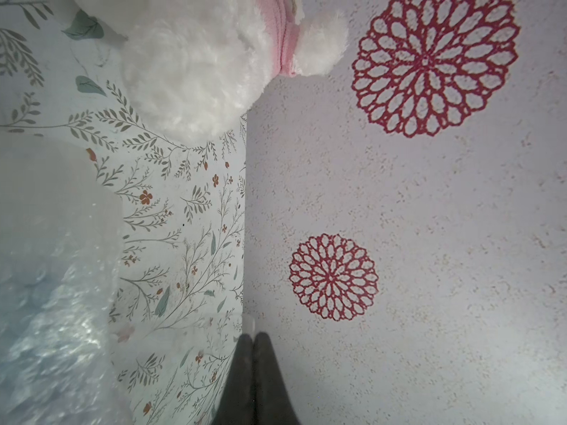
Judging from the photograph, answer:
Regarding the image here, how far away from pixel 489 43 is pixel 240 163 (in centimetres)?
38.6

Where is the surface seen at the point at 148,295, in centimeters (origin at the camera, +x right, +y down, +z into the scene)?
(-14.2, 8.1, 23.5)

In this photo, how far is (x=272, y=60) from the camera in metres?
0.215

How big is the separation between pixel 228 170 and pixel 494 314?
46.9 centimetres

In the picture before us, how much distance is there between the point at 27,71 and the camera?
12.8 cm

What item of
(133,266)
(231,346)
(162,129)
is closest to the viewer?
(162,129)

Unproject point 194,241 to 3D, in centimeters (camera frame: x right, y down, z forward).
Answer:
(-11.8, 3.5, 29.9)

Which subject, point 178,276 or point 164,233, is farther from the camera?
point 178,276

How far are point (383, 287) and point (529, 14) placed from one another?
0.411m

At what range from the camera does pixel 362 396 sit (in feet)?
1.678

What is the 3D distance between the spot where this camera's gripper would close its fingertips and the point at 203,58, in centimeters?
12.6

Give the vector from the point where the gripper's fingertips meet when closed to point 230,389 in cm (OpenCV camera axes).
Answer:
(-0.4, -0.4, -3.1)

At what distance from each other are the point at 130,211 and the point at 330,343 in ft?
1.538

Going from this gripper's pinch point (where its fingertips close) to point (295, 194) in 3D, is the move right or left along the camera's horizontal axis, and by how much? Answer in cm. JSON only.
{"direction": "right", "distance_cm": 3.1}

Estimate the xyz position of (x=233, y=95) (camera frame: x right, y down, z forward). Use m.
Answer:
(-0.029, -0.063, 0.133)

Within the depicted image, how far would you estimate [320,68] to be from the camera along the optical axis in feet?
0.784

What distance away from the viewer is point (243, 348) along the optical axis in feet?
0.272

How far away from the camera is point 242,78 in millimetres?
136

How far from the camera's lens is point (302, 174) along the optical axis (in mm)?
480

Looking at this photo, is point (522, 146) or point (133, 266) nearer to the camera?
point (133, 266)

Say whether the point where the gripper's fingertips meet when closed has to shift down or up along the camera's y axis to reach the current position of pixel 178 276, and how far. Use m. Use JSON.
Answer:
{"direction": "down", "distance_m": 0.023}

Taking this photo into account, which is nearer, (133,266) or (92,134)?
(92,134)

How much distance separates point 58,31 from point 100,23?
0.115ft

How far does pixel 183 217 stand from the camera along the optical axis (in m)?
0.274

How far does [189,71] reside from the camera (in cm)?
11.2

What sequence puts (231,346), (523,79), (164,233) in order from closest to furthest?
(164,233) → (523,79) → (231,346)

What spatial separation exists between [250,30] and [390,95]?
0.301 m
